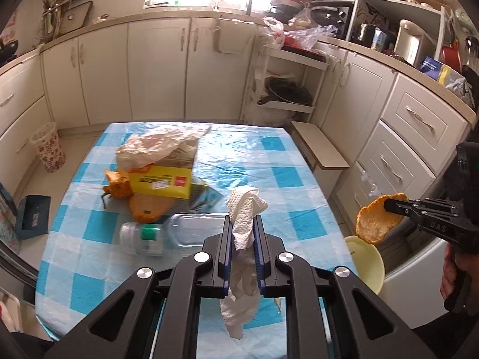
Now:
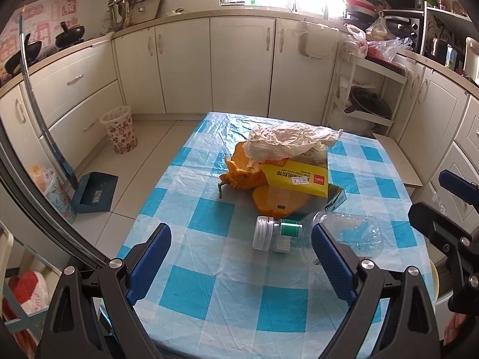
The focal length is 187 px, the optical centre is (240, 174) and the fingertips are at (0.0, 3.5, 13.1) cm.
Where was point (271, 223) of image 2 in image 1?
[132, 229]
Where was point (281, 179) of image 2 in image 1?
[143, 185]
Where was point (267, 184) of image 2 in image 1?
[132, 192]
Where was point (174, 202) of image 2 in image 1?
[73, 216]
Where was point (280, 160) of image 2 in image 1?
[143, 167]
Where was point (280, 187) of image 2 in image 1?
[143, 194]
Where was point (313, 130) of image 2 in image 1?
[181, 131]
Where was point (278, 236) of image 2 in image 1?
[139, 240]
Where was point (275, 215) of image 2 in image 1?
[144, 220]
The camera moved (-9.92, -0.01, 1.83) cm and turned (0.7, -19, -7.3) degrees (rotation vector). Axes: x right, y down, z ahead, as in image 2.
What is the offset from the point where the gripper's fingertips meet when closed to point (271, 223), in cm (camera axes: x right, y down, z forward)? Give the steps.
Match in image 1: (132, 229)
Lens distortion: too large to triangulate
Estimated depth ≈ 19.4 cm
Right of the camera ≈ 3.4 cm
Down from the camera ≈ 5.4 cm
Offset = (right, down, depth) − fingertips = (3.4, 5.4, 19.4) − (0.0, 3.5, 13.1) = (3.4, 1.9, 6.3) cm
Between the fingers? no
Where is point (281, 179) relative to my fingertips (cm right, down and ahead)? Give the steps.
Match in image 1: (143, 185)
Lens distortion: too large to triangulate
Estimated depth ≈ 22.7 cm
Right of the camera = (x − centre x) × depth ÷ focal length = (281 − 240) × 22.7 ÷ 187 = 5.0 cm
Down from the camera = (y − centre y) × depth ÷ focal length = (179 − 174) × 22.7 ÷ 187 = 0.6 cm
Offset = (right, down, depth) − fingertips = (5.0, 0.6, 22.7) − (0.0, 3.5, 13.1) = (5.0, -2.9, 9.6) cm
Between the fingers? no
